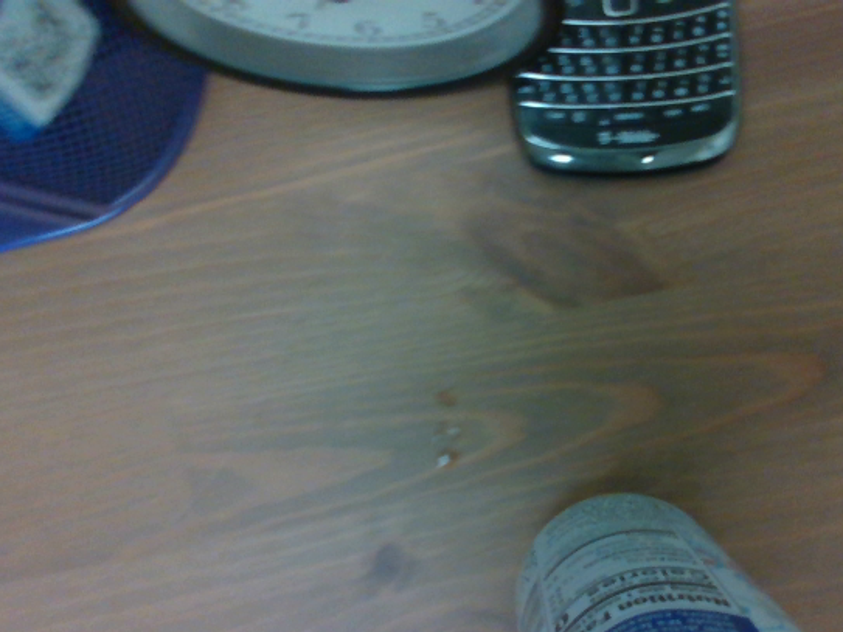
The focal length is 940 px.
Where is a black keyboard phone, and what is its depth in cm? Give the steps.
Position in the image: (632, 92)
Edges: (513, 86), (738, 86)
Span in the image = 738 - 513 = 225 px
True span ≈ 5.8 cm
Depth = focal length · true span / span in the image = 940 · 5.8 / 225 = 24.2 cm
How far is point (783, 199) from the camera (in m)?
0.258
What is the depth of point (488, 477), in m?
0.266
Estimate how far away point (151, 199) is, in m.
0.259
